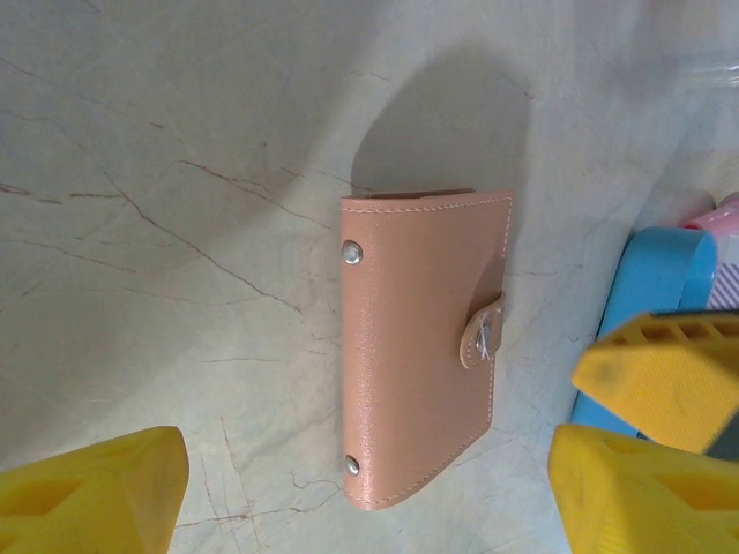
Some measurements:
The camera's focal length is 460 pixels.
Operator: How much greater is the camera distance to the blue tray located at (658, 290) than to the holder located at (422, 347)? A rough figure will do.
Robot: 0.15 metres
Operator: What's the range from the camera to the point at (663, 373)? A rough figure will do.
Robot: 0.15 metres
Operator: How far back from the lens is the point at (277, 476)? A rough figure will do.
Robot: 0.15 metres
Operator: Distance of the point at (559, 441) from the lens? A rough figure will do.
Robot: 0.09 metres
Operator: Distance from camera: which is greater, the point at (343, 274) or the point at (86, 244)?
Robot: The point at (343, 274)
